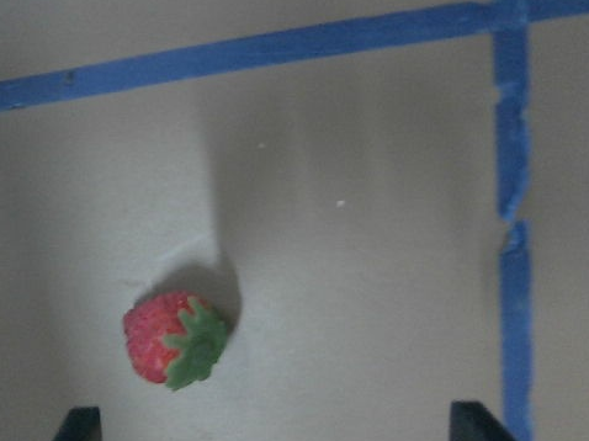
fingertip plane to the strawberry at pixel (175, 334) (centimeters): 1.8
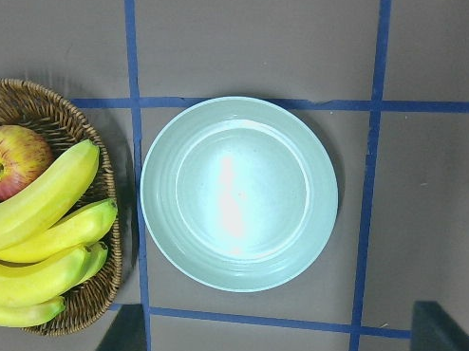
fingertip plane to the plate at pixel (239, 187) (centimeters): 29.8
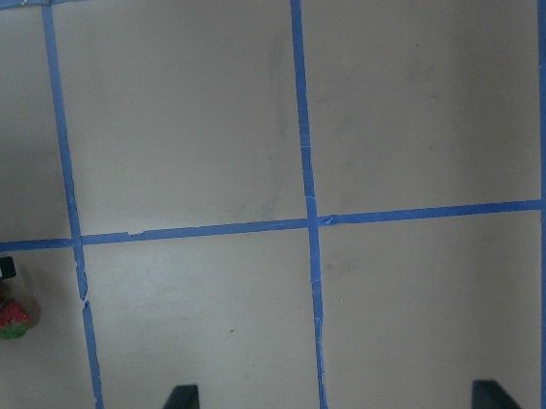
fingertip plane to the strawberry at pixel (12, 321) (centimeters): 27.9
